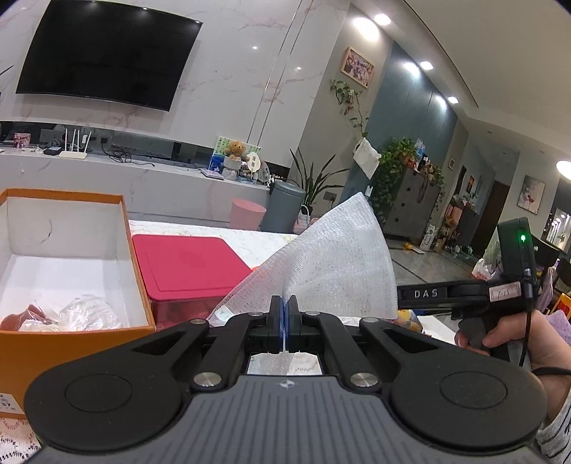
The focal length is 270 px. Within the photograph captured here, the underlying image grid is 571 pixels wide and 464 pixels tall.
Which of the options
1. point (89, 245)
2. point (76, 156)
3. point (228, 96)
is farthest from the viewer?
point (228, 96)

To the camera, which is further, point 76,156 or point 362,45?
point 362,45

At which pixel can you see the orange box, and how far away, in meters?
[71,271], 0.303 meters

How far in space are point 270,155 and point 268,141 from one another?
0.401 feet

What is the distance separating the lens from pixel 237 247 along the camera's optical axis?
0.61 meters

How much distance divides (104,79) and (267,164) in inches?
58.57

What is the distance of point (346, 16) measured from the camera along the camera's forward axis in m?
1.86

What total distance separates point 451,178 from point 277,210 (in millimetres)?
3922

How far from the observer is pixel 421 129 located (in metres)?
3.13

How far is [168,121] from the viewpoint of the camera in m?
1.62

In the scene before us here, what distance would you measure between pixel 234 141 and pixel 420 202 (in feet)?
8.50

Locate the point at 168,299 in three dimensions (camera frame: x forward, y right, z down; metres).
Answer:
(0.184, -0.089, 0.046)

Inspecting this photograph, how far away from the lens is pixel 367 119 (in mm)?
2556

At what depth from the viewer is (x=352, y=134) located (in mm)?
2552

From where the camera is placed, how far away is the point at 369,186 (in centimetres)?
286.0

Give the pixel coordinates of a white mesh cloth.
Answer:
[331, 271]

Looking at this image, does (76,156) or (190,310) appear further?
(76,156)

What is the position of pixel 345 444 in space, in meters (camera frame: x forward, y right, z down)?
(0.041, 0.012, 0.041)

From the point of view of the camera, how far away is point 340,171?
2599 millimetres

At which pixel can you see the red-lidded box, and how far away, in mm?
(188,262), 244 mm
